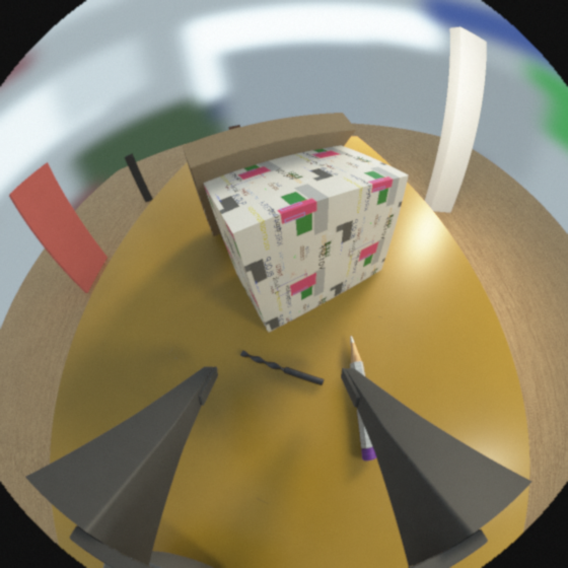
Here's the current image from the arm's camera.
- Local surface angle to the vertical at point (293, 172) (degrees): 90
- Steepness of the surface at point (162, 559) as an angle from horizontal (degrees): 82
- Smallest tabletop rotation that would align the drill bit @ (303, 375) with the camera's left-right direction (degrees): 22
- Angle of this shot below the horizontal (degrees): 52
